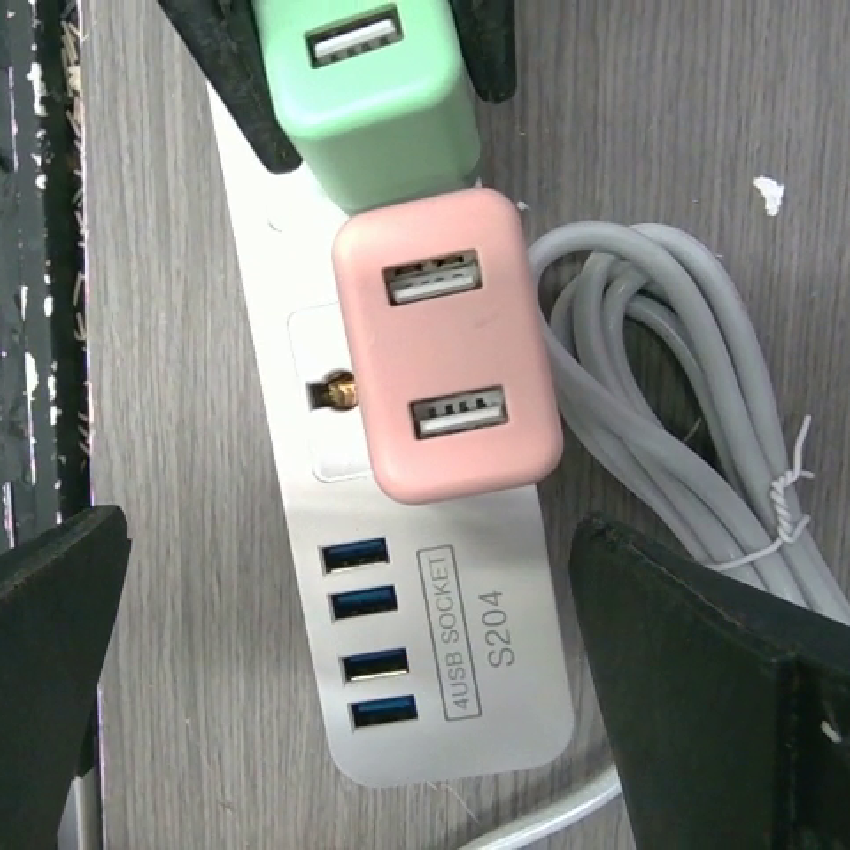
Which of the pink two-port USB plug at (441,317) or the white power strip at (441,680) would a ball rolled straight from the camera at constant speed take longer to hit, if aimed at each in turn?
The white power strip
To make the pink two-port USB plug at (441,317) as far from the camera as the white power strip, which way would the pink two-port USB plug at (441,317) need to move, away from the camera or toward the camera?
Away from the camera
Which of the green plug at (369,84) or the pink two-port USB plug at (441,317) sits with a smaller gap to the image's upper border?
The green plug
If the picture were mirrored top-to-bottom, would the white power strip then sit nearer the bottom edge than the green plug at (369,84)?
No
